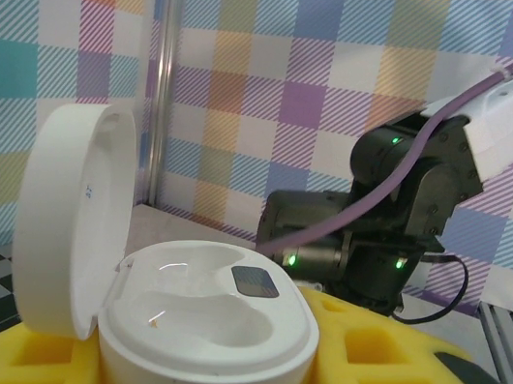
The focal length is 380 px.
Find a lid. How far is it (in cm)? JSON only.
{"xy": [77, 189], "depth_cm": 5.4}
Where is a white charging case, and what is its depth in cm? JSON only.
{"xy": [202, 321], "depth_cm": 6.3}
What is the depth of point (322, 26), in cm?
74.7
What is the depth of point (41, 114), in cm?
65.7
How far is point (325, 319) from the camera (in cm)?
7.1
